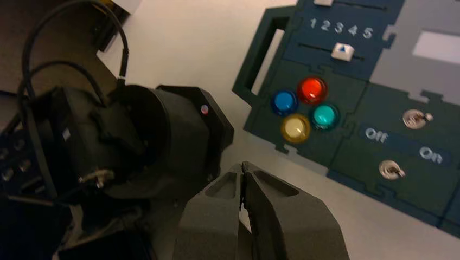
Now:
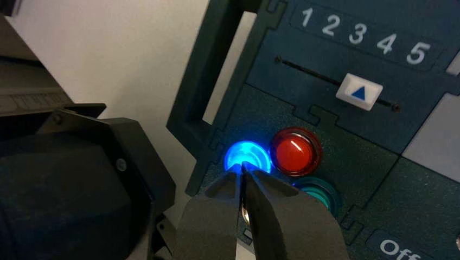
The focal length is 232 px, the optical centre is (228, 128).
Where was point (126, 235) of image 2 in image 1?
[207, 152]
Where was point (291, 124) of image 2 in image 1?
[308, 75]
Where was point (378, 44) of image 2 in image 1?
[348, 30]
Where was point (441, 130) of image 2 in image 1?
[385, 65]
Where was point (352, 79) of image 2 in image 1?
[338, 44]
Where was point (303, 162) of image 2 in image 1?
[317, 91]
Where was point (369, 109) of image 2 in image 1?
[349, 59]
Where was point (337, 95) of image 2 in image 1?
[331, 55]
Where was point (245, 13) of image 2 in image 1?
[277, 29]
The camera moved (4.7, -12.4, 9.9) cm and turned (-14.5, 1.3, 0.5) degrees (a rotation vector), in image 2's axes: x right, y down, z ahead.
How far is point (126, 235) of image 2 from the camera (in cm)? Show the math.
Match in image 1: (207, 152)
Lens distortion: small
With the camera's turn undone = (207, 152) rotated by (14.5, -1.3, -0.5) degrees = (201, 93)
Parallax in y = 93 − 235 = -142 px
Pixels from centre = 93 − 128 = -35 px
Depth = (focal length × move down − pixels from centre × move ahead) ÷ parallax = (232 × (-12.4) − (-35) × 9.9) ÷ (-142) = (-2876.8 − (-346.5)) ÷ (-142) = -2530.3 ÷ (-142) = 17.8 cm
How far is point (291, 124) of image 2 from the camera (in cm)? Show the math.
Match in image 1: (308, 75)
Lens distortion: small
With the camera's turn undone = (308, 75) rotated by (14.5, -1.3, -0.5) degrees = (309, 8)
Parallax in y = 8 − 124 = -116 px
Pixels from centre = 8 − 128 = -120 px
Depth = (focal length × move down − pixels from centre × move ahead) ÷ parallax = (232 × (-12.4) − (-120) × 9.9) ÷ (-116) = (-2876.8 − (-1188)) ÷ (-116) = -1688.8 ÷ (-116) = 14.6 cm
